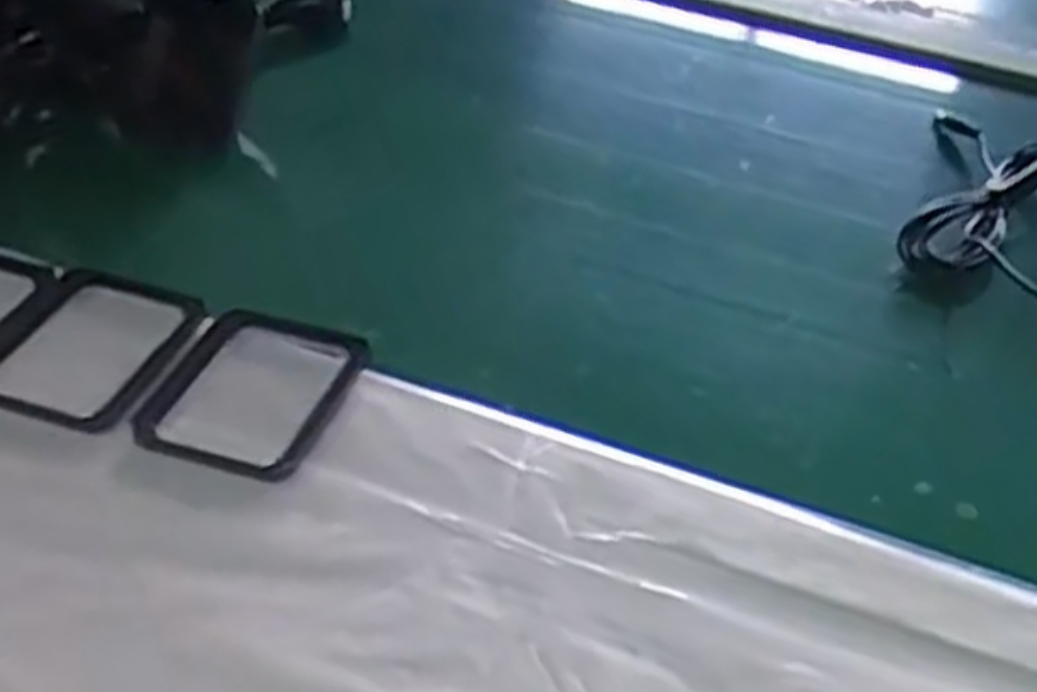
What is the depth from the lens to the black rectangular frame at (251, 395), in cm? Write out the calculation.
Edge pixels: (134, 437), (368, 345)
True span across the view ≈ 10.1 cm
Span in pixels = √((368 − 134)² + (437 − 345)²) = 251 px
Focal length ≈ 1300 px
Depth = focal length × true span / span in pixels = 1300 × 10.1 / 251 = 52.3 cm
